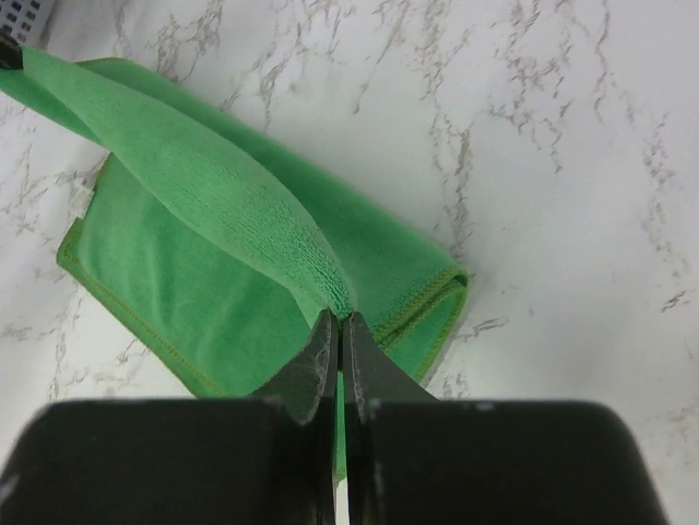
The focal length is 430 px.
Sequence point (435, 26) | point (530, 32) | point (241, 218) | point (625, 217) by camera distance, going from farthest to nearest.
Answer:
point (435, 26) > point (530, 32) > point (625, 217) > point (241, 218)

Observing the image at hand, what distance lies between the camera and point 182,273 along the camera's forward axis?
29.9cm

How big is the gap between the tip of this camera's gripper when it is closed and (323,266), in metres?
0.02

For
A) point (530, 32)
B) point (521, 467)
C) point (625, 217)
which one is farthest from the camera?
point (530, 32)

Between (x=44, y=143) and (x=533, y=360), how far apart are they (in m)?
0.43

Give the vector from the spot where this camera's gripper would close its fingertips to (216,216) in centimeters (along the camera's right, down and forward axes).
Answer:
(-5.4, -4.1, 3.3)

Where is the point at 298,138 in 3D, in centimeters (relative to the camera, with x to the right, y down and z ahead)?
(-3.3, -8.5, 28.9)

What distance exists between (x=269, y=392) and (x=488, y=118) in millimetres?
219

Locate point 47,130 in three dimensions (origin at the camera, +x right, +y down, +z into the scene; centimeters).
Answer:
(-27.3, -12.1, 38.4)

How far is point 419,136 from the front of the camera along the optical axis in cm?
25.9

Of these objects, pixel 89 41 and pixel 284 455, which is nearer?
pixel 284 455

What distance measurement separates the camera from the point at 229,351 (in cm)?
27.7

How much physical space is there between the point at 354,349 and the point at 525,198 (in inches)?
6.60

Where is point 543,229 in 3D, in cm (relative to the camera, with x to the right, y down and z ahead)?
(10.5, -1.9, 22.8)

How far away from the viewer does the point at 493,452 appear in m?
0.03

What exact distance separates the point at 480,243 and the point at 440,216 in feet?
0.09

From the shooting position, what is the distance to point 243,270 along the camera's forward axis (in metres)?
0.28

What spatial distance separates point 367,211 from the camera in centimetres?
25.0

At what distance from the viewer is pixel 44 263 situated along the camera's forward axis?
0.36m

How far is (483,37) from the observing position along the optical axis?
0.829ft

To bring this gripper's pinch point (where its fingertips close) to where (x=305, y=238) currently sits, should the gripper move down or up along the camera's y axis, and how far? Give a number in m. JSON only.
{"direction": "up", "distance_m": 0.030}

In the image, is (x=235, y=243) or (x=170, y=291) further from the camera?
(x=170, y=291)

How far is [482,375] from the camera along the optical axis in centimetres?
23.0

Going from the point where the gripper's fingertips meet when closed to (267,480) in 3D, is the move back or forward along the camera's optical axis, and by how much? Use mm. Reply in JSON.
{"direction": "back", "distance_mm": 114}

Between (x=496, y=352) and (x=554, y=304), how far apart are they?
0.04 meters

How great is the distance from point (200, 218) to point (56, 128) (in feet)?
0.97

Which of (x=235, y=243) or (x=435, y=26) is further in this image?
(x=435, y=26)
